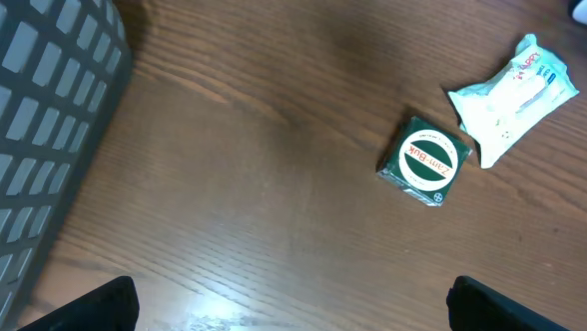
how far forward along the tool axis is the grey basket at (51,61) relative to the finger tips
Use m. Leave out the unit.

0.137

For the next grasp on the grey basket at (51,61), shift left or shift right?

left

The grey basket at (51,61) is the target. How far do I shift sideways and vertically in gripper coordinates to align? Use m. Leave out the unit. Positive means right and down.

-0.145, -0.051

